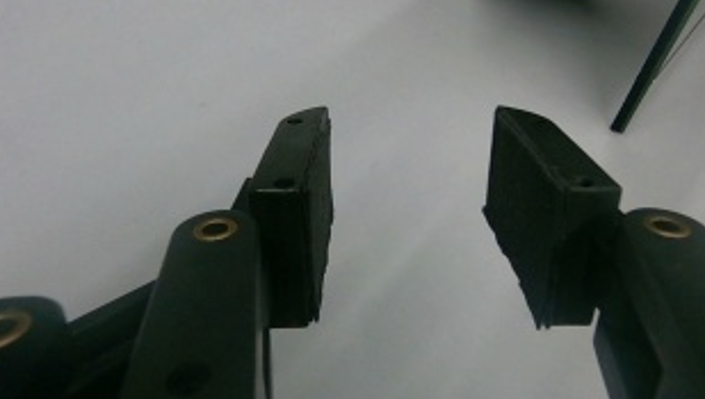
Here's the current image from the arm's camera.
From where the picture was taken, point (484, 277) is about 0.161 meters away.
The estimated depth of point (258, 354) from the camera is 0.059 meters.
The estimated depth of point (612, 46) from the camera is 0.222 meters.
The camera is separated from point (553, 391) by 0.148 meters.
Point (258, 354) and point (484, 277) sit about 0.115 meters from each other.
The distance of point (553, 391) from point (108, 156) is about 0.155 meters.
